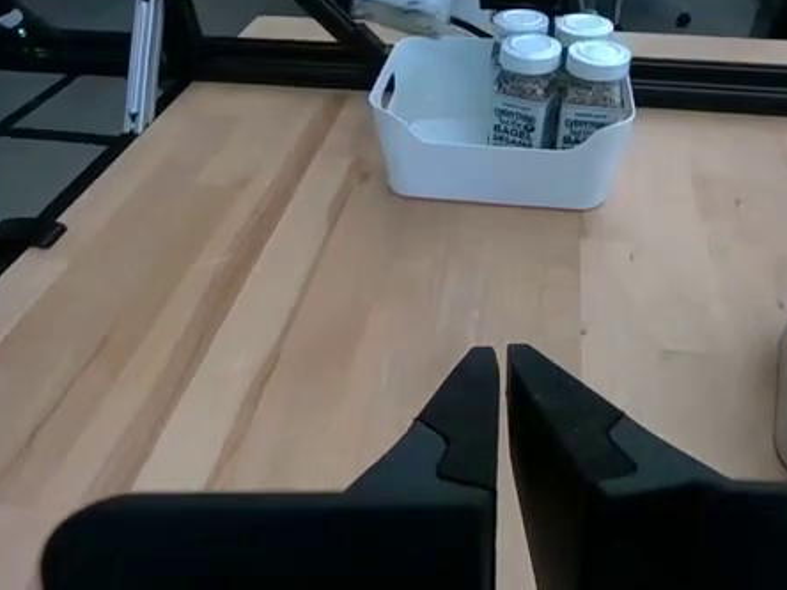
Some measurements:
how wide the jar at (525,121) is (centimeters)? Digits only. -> 4.7
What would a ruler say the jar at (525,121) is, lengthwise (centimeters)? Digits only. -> 8.2
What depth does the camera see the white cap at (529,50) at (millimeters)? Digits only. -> 419
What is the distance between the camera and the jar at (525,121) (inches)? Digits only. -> 17.4
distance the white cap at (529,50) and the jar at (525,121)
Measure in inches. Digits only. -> 2.0
